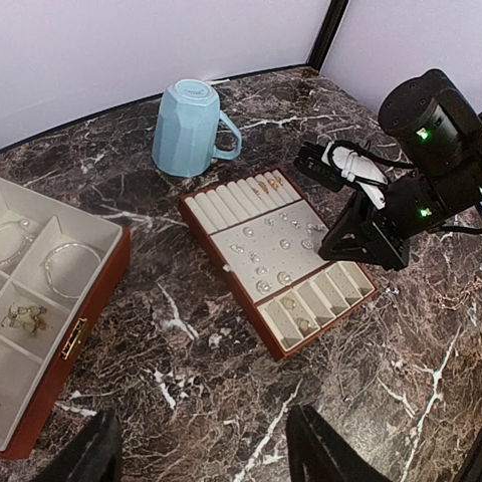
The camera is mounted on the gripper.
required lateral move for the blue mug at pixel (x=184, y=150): Left
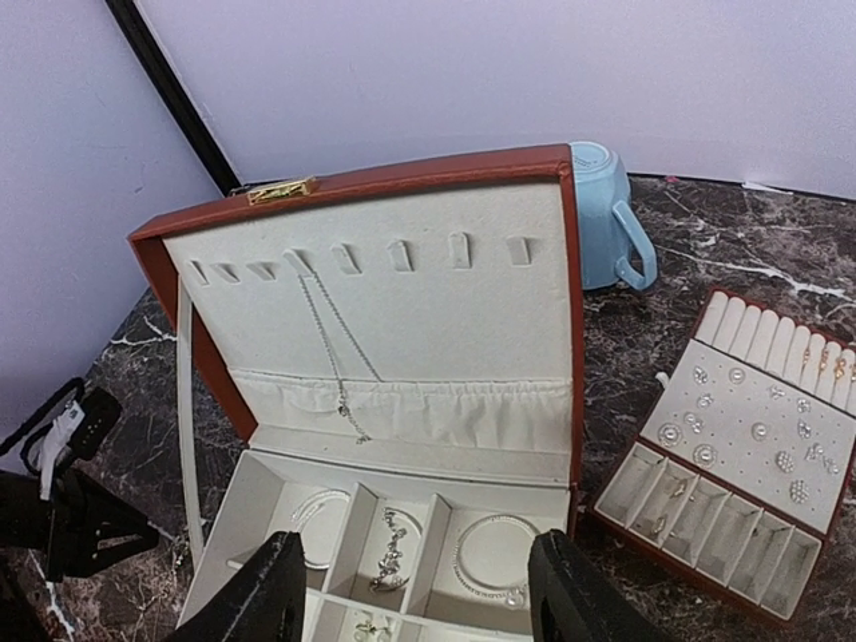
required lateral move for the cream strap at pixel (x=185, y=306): Left
